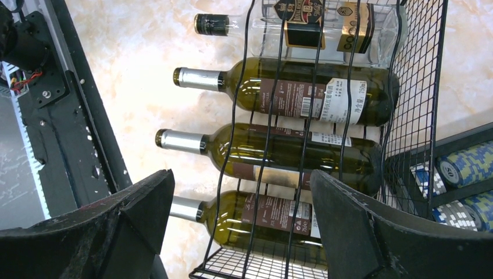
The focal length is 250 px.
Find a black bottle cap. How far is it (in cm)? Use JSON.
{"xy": [211, 23], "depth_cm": 36.2}
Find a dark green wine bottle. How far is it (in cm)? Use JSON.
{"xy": [196, 210], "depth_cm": 32.6}
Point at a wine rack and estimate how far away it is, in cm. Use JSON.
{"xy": [408, 132], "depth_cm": 34.9}
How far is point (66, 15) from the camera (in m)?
0.503
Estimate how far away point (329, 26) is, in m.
0.312
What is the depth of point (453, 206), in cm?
27.8
